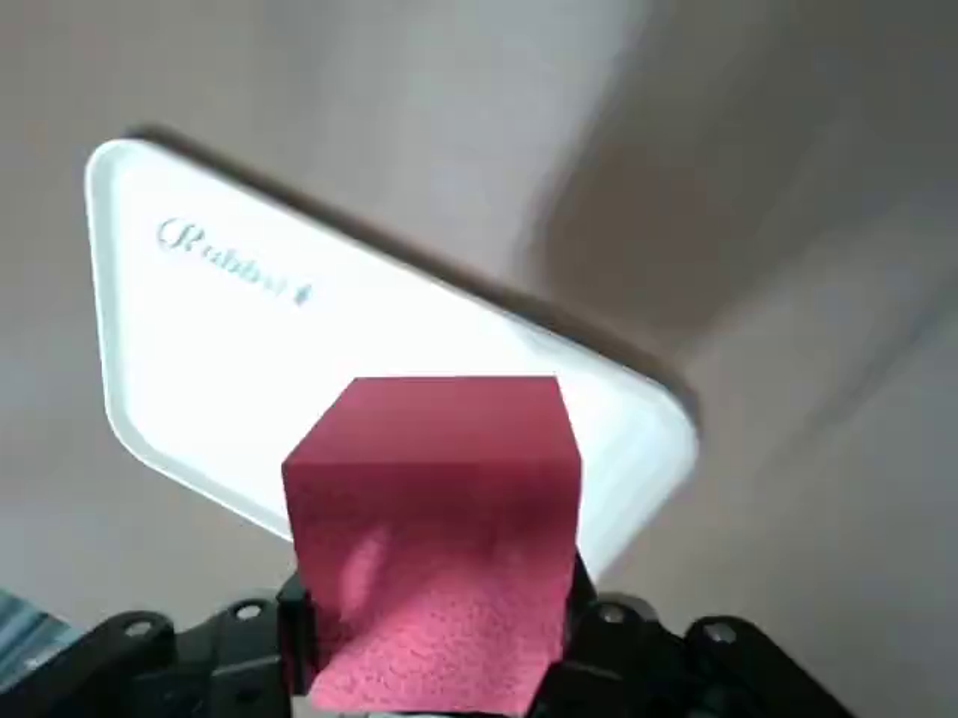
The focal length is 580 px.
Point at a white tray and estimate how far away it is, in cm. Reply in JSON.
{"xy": [237, 325], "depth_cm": 29.8}
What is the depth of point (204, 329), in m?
0.306
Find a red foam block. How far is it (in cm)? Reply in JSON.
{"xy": [434, 486], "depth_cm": 10.8}
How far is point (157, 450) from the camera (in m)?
0.378
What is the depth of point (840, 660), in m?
0.302
